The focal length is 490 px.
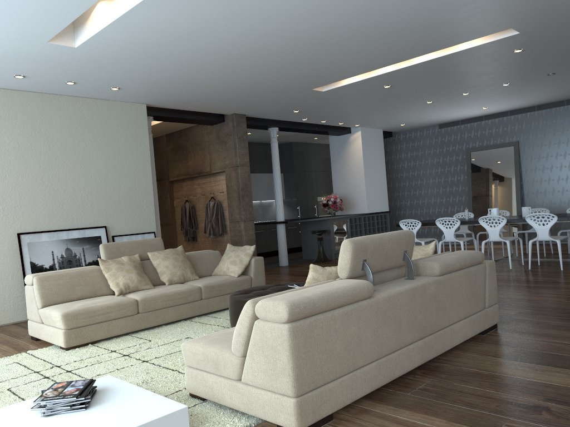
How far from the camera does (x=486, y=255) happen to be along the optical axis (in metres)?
9.40

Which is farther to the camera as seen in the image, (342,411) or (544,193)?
(544,193)

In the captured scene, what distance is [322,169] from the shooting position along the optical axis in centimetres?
1416

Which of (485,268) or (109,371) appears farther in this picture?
(485,268)

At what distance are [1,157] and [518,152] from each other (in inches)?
392

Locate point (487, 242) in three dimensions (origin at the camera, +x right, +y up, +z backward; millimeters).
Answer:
(3417, -483, -8312)

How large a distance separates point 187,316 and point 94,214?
2.53 meters

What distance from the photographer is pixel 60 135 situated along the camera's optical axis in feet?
22.2

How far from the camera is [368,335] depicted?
2.91 m

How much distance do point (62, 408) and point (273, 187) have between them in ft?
35.8

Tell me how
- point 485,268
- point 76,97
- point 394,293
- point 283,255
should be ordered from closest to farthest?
1. point 394,293
2. point 485,268
3. point 76,97
4. point 283,255

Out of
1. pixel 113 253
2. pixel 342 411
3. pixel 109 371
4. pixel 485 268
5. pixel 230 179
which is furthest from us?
pixel 230 179

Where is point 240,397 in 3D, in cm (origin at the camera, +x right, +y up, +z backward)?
(-25, -103, -276)

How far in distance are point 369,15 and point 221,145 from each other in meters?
4.95

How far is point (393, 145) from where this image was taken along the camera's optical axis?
13.2m

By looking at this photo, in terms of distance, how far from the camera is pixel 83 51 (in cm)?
520

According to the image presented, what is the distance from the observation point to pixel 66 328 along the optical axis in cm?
456

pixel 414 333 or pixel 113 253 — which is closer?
pixel 414 333

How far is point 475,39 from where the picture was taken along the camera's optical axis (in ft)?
20.0

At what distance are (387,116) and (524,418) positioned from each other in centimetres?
872

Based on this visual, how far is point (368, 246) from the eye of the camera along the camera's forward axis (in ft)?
10.6

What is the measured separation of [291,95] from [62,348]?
16.6 ft

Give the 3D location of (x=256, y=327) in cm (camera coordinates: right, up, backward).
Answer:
(-15, -61, -263)
